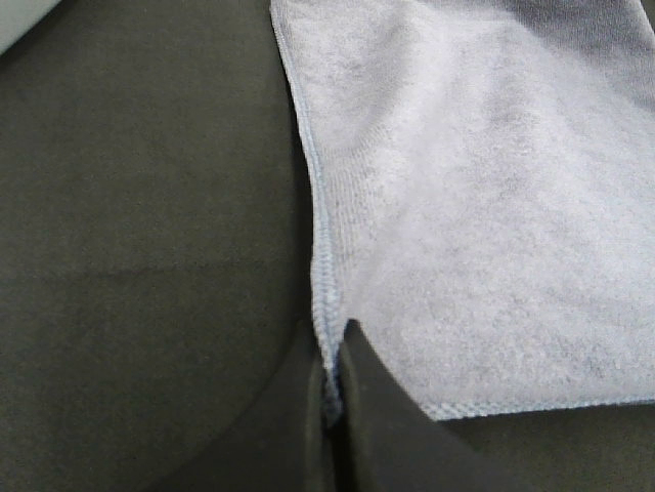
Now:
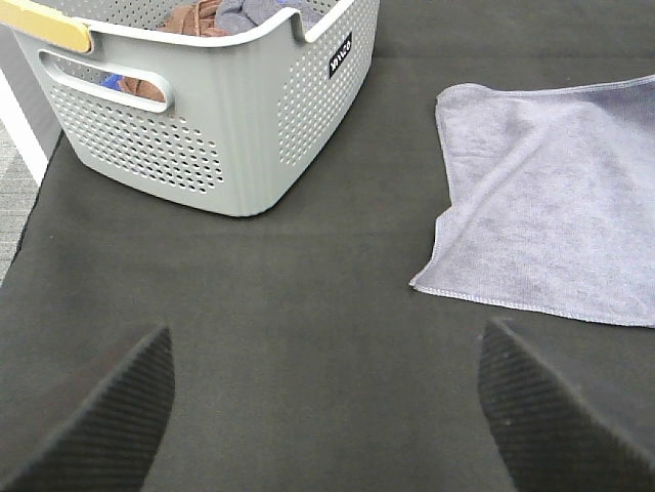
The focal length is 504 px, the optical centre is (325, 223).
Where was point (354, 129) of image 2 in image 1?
[98, 21]
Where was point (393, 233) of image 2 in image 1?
[172, 270]
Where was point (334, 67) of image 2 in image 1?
out of view
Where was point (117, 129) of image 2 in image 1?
out of view
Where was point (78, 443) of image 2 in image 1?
on the gripper
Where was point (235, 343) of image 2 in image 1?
out of view
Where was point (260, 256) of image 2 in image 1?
out of view
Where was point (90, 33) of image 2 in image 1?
out of view
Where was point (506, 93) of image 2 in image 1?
out of view
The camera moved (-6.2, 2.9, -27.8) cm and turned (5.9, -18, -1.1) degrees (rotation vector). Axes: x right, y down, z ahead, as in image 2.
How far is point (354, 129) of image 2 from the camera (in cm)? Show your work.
Same point in image 1: (98, 21)
Lens distortion: small
Without the rotation = (98, 21) rotated by (-5.9, 18, 1.1) degrees = (277, 90)
Disparity in x = 277 − 354 = -77 px
Pixels from centre = 277 − 325 = -48 px
Depth = (focal length × move right − pixels from centre × move ahead) / disparity = (504 × (-6.2) − (-48) × (-27.8)) / (-77) = (-3124.8 − 1334.4) / (-77) = -4459.2 / (-77) = 57.9 cm
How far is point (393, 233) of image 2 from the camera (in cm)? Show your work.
Same point in image 1: (172, 270)
Lens distortion: small
Without the rotation = (172, 270) rotated by (-5.9, 18, 1.1) degrees = (333, 319)
Disparity in y = 319 − 233 = 86 px
Pixels from centre = 319 − 223 = 96 px
Depth = (focal length × move down − pixels from centre × move ahead) / disparity = (504 × 2.9 − 96 × (-27.8)) / 86 = (1461.6 − (-2668.8)) / 86 = 4130.4 / 86 = 48.0 cm
